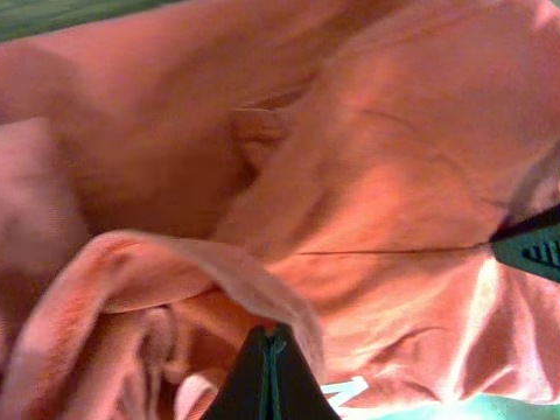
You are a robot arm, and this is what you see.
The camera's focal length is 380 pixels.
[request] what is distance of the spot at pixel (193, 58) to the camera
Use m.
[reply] The camera is 0.169 meters from the spot at pixel (193, 58).
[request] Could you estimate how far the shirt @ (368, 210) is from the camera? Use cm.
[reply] 17.5 centimeters from the camera.
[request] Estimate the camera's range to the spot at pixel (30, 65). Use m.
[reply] Around 0.147 meters.
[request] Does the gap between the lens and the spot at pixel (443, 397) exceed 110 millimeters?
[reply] Yes.
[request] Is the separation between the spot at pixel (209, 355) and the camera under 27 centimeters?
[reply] Yes.
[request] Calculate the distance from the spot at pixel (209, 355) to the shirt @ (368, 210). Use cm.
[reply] Estimated: 9.3 centimeters.
